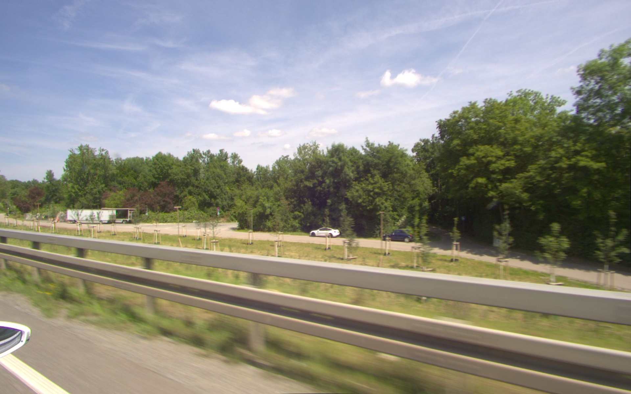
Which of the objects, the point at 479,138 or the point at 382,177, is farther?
the point at 382,177

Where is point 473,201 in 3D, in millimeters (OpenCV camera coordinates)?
(21517, -227, 43967)

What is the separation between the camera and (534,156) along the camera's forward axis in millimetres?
36022

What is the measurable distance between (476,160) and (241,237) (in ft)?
112

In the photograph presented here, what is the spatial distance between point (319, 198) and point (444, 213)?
25952 mm

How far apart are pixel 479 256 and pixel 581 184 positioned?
11.0 metres

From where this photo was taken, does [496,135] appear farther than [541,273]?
Yes

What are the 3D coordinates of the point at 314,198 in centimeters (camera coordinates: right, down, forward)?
(-33, -73, 5636)

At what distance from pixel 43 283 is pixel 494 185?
37657mm

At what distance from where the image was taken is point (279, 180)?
195 ft

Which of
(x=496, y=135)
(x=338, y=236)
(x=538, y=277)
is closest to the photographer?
(x=538, y=277)

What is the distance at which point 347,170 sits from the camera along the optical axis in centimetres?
4738

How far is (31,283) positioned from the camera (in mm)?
5993

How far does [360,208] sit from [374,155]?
35.5 ft

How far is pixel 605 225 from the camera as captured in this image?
28888 mm

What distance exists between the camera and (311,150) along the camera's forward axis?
74463mm

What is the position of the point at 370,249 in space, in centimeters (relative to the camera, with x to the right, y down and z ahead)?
(662, 538, 3908)

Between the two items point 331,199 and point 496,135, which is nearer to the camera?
point 496,135

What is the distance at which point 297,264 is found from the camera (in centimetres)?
2780

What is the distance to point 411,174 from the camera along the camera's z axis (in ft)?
166

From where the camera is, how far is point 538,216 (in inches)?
1283

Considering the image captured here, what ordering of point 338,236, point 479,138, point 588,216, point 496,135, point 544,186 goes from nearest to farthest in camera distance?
1. point 588,216
2. point 544,186
3. point 496,135
4. point 479,138
5. point 338,236

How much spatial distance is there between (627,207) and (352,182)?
3121cm
